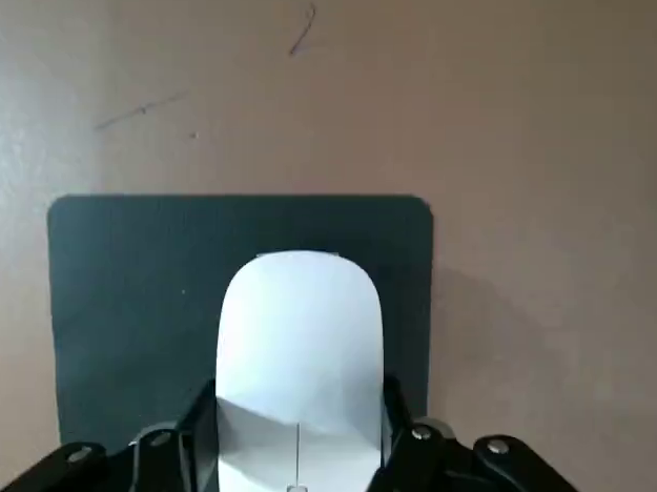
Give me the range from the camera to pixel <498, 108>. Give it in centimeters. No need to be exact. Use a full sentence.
The estimated depth of pixel <498, 108> from the camera is 17 centimetres.

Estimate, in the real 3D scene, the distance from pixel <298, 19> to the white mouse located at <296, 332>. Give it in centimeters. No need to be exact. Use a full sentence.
The distance separating pixel <298, 19> and the white mouse located at <296, 332> is roughly 12 centimetres.

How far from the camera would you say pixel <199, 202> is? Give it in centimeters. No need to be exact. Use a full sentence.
In camera coordinates, pixel <199, 202> has a depth of 17 centimetres.

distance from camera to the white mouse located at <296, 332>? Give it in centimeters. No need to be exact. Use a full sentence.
The distance between the lens and the white mouse located at <296, 332> is 14 centimetres.

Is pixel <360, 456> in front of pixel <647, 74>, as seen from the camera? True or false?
true

